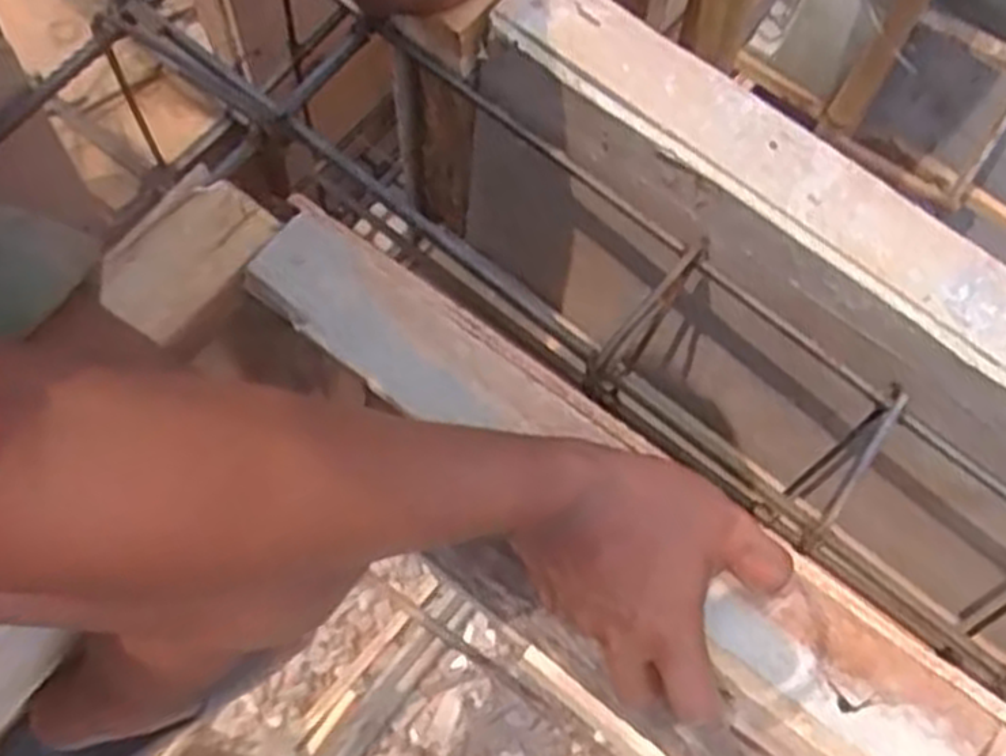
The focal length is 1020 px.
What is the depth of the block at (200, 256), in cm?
56.4
